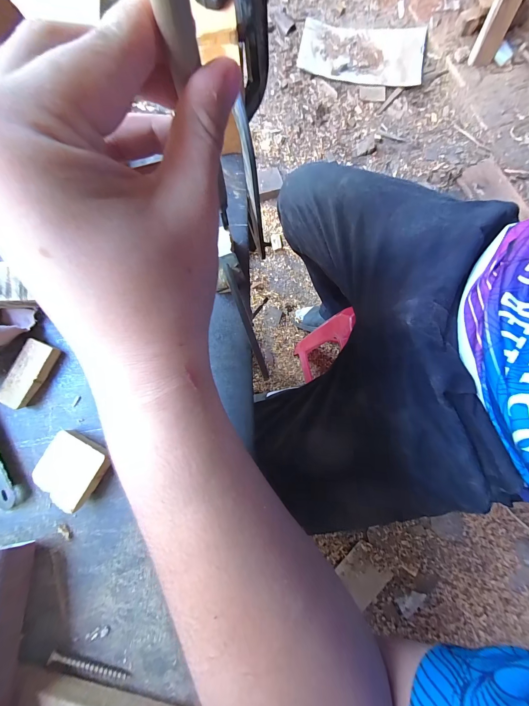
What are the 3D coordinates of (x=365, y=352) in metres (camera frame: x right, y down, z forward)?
(0.143, 0.000, 0.383)

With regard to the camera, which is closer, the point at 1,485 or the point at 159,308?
the point at 159,308

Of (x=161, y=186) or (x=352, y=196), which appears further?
(x=352, y=196)

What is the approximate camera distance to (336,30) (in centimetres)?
124.9

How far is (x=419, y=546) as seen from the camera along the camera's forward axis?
29.39 inches

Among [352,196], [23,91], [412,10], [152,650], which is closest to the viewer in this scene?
[23,91]

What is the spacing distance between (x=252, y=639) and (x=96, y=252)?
149 millimetres

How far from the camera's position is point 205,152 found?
103 millimetres

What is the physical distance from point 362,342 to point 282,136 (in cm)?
115.3

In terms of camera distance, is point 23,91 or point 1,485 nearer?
point 23,91

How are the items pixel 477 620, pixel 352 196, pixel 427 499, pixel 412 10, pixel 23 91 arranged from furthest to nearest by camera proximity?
pixel 412 10, pixel 477 620, pixel 352 196, pixel 427 499, pixel 23 91

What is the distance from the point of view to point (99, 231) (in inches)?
3.09

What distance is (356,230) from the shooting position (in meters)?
0.44

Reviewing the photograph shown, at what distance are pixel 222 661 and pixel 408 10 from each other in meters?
2.15

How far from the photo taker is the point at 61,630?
0.17m

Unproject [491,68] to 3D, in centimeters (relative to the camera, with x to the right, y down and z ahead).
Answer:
(97.6, -121.8, 116.5)

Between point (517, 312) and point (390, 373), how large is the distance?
0.462ft

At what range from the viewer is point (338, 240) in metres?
0.47

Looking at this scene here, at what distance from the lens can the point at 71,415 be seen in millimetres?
189

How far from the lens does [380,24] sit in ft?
4.10

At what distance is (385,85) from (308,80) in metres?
0.34

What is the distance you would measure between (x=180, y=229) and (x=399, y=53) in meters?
1.83

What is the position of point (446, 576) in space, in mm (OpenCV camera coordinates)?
(484, 593, 722)
